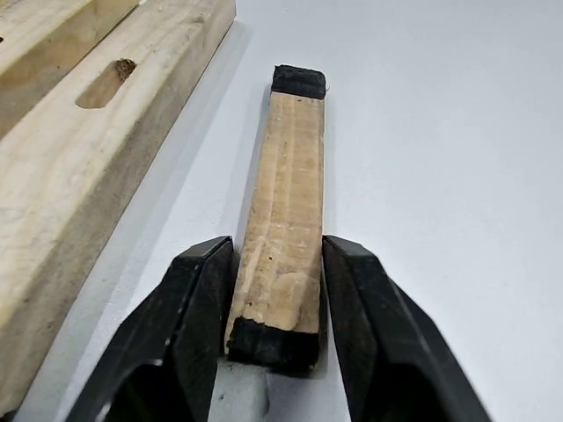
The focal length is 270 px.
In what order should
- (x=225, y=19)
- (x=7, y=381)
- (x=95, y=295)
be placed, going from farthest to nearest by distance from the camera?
(x=225, y=19) > (x=95, y=295) > (x=7, y=381)

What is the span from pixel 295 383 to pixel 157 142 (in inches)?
4.52

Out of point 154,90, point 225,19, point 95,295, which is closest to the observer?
point 95,295

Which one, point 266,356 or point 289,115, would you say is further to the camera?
point 289,115

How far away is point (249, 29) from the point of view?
0.615 ft

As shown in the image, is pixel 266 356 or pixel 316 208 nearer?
pixel 266 356

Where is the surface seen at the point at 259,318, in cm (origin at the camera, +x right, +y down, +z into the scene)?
(-0.6, 2.8, 8.1)

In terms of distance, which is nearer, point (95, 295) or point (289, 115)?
point (95, 295)

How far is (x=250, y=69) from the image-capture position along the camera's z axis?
16.6 centimetres

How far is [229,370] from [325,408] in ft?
0.105

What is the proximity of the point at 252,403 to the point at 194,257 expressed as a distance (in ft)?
0.161

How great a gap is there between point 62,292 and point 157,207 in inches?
1.72

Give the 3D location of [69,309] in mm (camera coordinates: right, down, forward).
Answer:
(-67, 26, 86)

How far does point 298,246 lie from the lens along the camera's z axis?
0.312 feet

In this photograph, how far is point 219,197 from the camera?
0.387 ft

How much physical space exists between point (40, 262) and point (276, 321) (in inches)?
2.64

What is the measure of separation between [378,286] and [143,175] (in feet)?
0.344

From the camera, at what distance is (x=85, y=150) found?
0.309 feet

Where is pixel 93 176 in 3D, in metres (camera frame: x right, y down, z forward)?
(-0.062, -0.017, 0.089)

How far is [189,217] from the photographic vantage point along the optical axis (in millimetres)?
111

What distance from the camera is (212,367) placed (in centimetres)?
7.0

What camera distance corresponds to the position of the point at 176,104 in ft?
0.444

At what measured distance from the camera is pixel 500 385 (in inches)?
3.53
